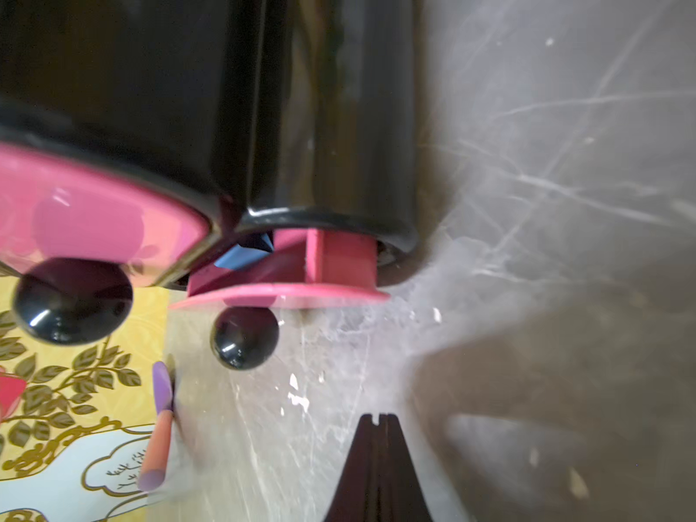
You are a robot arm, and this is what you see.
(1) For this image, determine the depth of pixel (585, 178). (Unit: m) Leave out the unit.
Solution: 0.069
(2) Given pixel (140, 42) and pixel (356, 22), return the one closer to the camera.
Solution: pixel (140, 42)
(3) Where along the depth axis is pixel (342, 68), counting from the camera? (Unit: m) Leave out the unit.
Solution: 0.081
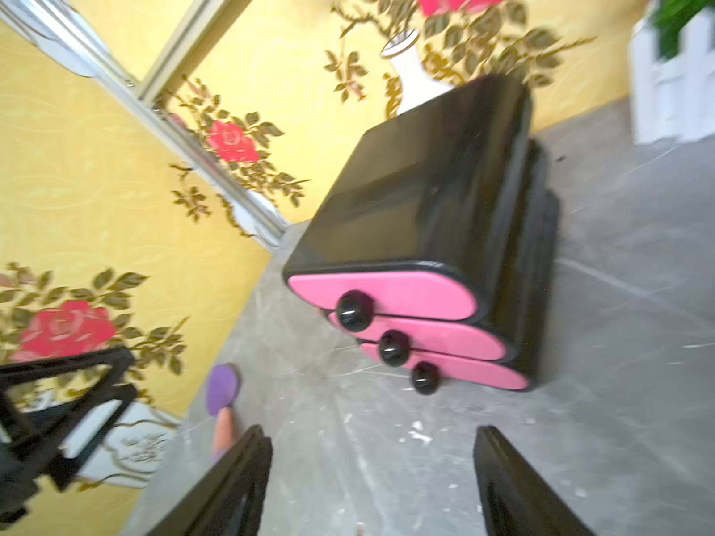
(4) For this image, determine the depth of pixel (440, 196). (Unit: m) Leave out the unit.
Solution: 0.197
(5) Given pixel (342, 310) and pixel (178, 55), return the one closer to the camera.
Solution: pixel (342, 310)
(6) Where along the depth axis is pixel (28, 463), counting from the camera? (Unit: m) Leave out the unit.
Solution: 0.176
